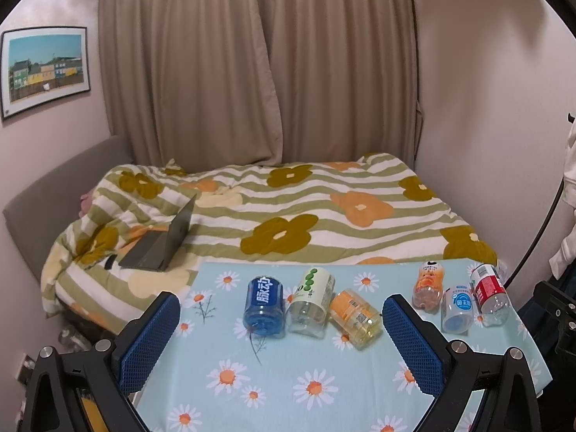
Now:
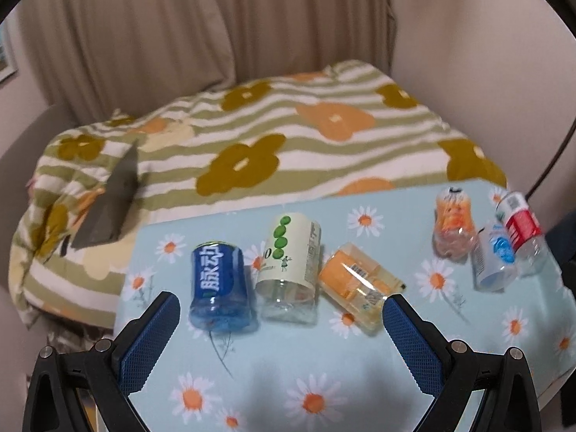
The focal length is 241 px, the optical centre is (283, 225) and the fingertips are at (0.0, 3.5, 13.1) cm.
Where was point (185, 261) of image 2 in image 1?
[240, 289]
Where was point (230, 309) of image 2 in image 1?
[272, 314]
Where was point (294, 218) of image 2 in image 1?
[319, 270]
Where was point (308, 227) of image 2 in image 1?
[327, 276]
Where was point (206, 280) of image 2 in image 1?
[260, 296]
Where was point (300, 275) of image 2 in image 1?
[319, 301]
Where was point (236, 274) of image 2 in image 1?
[278, 298]
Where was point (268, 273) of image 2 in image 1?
[299, 297]
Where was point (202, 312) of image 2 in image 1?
[254, 314]
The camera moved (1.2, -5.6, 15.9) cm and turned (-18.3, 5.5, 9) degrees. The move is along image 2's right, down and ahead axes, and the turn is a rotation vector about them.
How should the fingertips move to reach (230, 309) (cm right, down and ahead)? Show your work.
In image 1: (272, 314)
Lens distortion: small
Corrected for the turn = (272, 314) rotated by (18.3, -5.5, -9) degrees = (257, 236)
Shift in y = 236 - 309 = -73 px
Pixels from centre = 236 - 225 = 11 px
Depth = (focal length * move down - pixels from centre * move ahead) / shift = (241 * (-5.6) - 11 * 15.9) / (-73) = (-1349.6 - 174.9) / (-73) = -1524.5 / (-73) = 20.9 cm
Right of the camera: about -4.9 cm
Down from the camera: about 7.7 cm
From the fingertips = (right, down, depth) - fingertips = (-4.9, 7.7, 20.9) - (0.0, 3.5, 13.1) = (-4.9, 4.2, 7.8) cm
Between the fingers? no
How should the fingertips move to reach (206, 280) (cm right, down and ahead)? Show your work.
In image 1: (260, 296)
Lens distortion: small
Corrected for the turn = (260, 296) rotated by (18.3, -5.5, -9) degrees = (243, 222)
Shift in y = 222 - 280 = -58 px
Pixels from centre = 222 - 225 = -3 px
Depth = (focal length * move down - pixels from centre * move ahead) / shift = (241 * (-5.6) - (-3) * 15.9) / (-58) = (-1349.6 - (-47.7)) / (-58) = -1301.9 / (-58) = 22.4 cm
Right of the camera: about -7.5 cm
Down from the camera: about 5.4 cm
From the fingertips = (right, down, depth) - fingertips = (-7.5, 5.4, 22.4) - (0.0, 3.5, 13.1) = (-7.5, 1.9, 9.3) cm
Between the fingers? no
